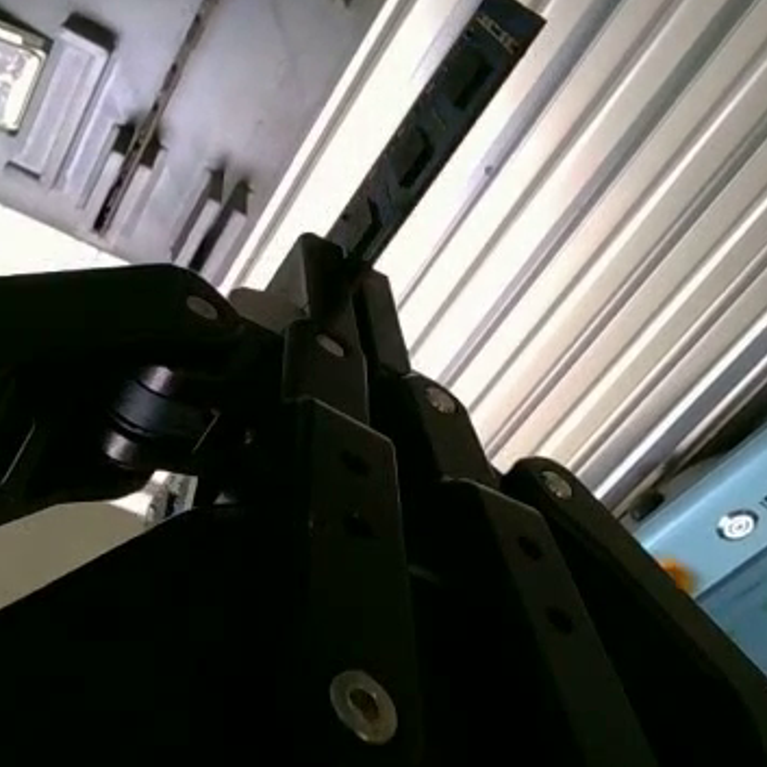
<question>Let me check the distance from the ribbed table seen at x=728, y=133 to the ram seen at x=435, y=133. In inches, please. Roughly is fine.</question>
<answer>9</answer>
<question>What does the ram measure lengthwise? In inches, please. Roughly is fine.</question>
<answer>2</answer>
